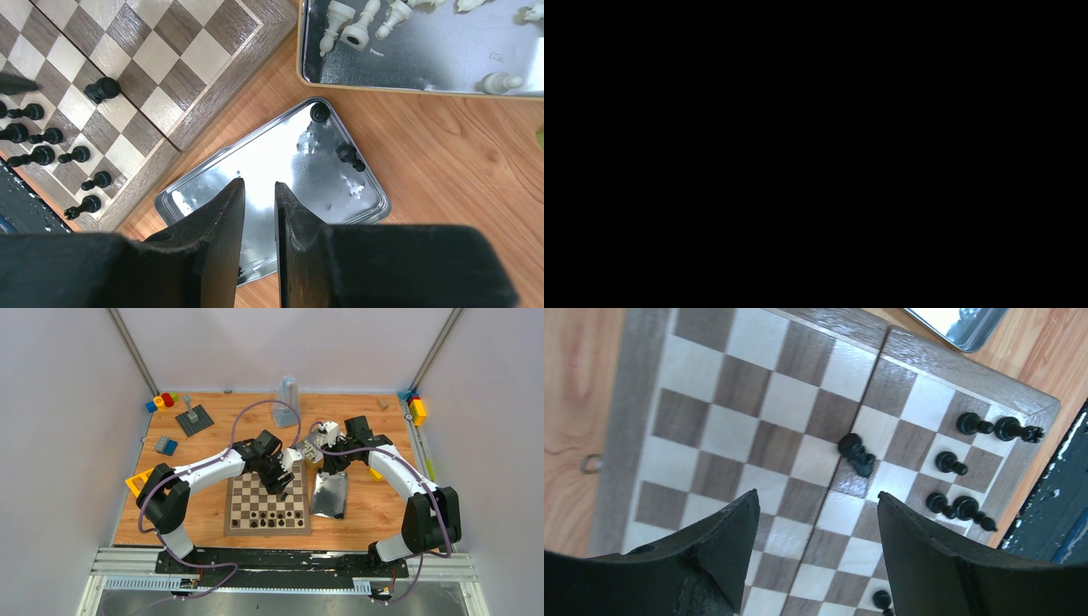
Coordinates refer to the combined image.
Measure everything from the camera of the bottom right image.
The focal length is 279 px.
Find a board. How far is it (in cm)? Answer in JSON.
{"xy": [618, 456], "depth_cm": 17.2}
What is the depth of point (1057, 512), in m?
0.258
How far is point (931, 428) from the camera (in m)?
0.191
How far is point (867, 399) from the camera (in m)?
0.180
